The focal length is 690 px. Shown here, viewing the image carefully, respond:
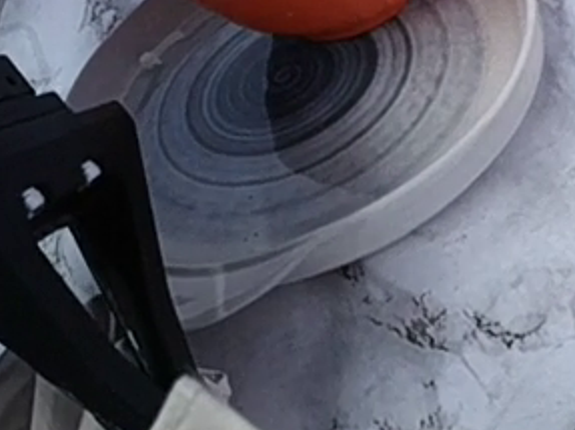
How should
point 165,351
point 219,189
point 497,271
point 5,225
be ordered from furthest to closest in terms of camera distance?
1. point 219,189
2. point 497,271
3. point 165,351
4. point 5,225

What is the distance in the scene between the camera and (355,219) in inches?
6.99

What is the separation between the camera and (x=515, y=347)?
0.17 metres

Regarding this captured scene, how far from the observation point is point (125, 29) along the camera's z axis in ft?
0.96

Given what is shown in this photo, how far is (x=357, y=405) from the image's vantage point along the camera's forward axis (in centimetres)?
17.4

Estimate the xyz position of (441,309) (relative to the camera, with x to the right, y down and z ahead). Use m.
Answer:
(0.042, 0.025, 0.183)

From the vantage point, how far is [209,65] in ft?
0.91

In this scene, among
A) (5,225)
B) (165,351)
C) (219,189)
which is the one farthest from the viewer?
(219,189)

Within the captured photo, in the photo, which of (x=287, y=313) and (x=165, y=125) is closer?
(x=287, y=313)

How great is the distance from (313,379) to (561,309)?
0.07 meters

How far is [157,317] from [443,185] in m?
0.09

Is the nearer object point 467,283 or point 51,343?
point 51,343

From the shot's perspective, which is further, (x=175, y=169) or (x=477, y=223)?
(x=175, y=169)

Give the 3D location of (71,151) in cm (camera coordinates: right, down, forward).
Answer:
(-4.2, -1.3, 13.0)

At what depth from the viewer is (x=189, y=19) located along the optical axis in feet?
0.99

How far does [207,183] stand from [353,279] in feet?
0.21

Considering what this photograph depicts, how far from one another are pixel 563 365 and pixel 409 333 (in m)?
0.04

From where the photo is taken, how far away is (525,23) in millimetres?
197

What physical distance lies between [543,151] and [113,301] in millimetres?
133

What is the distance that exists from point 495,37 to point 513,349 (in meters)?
0.11

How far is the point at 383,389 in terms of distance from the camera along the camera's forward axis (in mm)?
175

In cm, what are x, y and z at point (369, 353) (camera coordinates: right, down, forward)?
(2.2, 3.7, 18.3)

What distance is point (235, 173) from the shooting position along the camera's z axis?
9.17 inches
